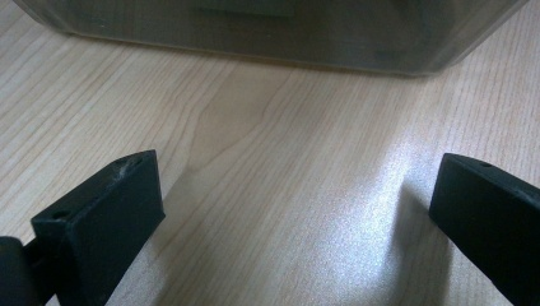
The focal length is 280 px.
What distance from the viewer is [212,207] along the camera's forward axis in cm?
9.7

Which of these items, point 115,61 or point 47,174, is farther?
point 115,61

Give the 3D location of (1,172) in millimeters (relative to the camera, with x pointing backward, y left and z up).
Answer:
(-102, 100, -7)

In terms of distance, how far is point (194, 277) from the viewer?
0.088 meters

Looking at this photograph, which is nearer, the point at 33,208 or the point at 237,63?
the point at 33,208

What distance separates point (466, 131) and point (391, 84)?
3.5cm

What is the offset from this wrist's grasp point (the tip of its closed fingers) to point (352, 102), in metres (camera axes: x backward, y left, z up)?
(-0.001, -0.025, 0.028)

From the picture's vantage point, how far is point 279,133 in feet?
0.358

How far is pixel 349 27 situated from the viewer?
0.321 ft

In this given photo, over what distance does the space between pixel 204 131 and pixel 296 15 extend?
0.179ft

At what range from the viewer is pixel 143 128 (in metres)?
0.110

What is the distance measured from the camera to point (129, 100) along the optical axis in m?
0.115

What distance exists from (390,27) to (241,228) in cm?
8.6

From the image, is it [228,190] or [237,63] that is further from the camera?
[237,63]

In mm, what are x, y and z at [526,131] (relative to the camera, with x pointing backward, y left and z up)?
(-109, -102, 8)

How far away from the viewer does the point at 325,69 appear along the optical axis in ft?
0.400

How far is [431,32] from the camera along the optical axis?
9.4 cm

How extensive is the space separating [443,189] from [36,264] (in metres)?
0.099

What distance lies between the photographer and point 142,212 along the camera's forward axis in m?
0.075

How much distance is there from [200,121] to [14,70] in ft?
0.291

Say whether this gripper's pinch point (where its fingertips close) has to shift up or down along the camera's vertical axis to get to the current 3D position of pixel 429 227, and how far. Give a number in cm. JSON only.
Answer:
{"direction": "down", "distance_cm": 1.8}

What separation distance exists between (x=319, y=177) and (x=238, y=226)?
1.32 inches

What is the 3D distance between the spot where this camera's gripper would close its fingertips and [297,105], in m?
0.027

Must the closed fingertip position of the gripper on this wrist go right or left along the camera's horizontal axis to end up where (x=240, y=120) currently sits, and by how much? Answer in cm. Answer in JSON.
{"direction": "left", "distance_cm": 2.2}

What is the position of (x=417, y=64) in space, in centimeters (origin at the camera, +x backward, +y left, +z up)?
(-10.9, -5.8, 3.5)
